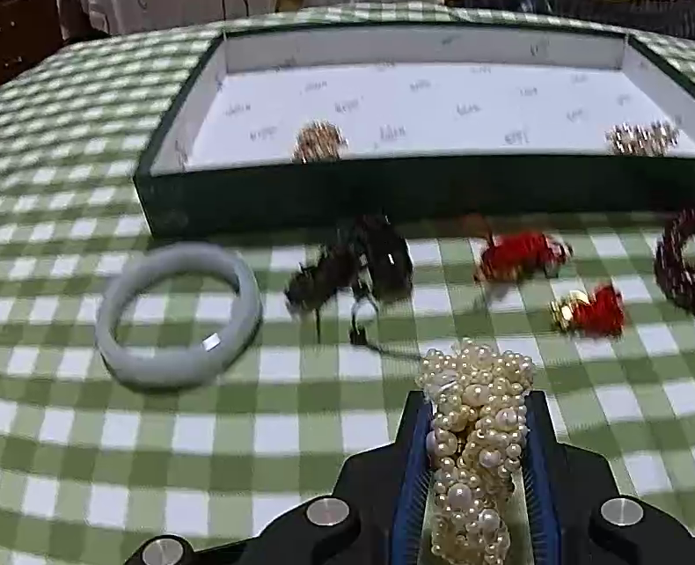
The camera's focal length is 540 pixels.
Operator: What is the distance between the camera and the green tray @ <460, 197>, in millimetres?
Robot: 235 mm
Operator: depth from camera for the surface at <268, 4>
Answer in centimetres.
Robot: 77.5 cm
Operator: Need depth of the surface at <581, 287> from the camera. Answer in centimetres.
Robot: 20.8 cm
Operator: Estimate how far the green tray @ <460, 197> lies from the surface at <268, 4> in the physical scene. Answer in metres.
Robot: 0.695 m
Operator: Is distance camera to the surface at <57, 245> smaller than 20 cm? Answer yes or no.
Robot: No
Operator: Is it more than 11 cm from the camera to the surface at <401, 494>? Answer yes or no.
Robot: No
